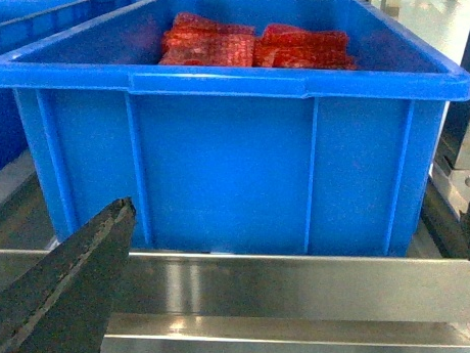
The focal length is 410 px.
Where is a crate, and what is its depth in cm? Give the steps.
Location: (230, 150)
Edge pixels: (20, 110), (444, 118)
Apparent size = √((444 - 20)² + (118 - 110)²) = 424 px
Real size ≈ 30.9 cm
Distance from the camera = focal length · real size / apparent size = 410 · 30.9 / 424 = 29.9 cm
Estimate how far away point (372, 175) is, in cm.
30.8
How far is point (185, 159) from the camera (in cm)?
31.0
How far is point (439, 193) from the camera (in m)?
0.406
